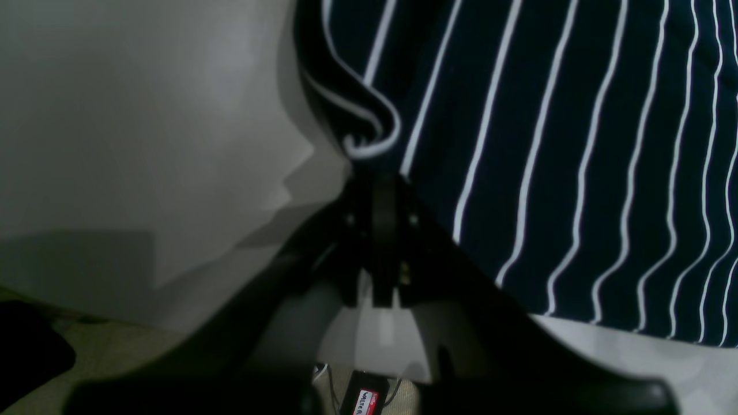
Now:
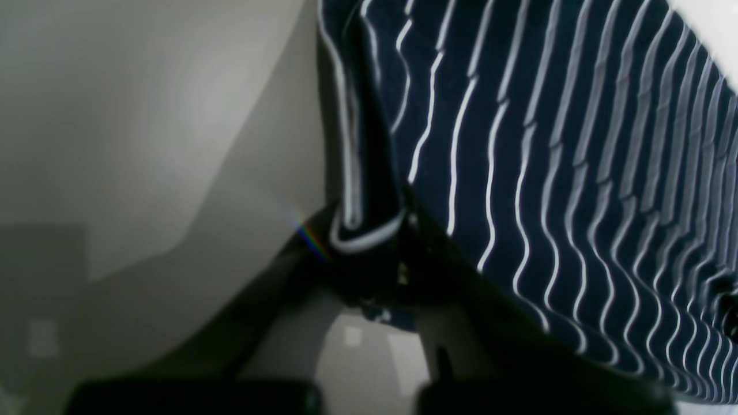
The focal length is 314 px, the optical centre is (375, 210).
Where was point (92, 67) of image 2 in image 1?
out of view
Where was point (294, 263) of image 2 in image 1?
on the gripper
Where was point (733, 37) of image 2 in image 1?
out of view
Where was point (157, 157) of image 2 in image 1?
out of view
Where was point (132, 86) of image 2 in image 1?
out of view
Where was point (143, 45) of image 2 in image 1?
out of view
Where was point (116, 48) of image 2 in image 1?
out of view
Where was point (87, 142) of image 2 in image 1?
out of view
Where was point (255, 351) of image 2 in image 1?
on the gripper
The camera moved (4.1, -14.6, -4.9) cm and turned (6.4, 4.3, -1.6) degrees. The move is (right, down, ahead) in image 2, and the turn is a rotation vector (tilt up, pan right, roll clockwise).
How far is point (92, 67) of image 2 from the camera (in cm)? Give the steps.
Match in image 1: out of view, so can't triangulate
Depth ≈ 14.5 cm
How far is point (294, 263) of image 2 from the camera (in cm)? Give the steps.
Match in image 1: it moves with the camera, so can't triangulate
Depth ≈ 7.2 cm
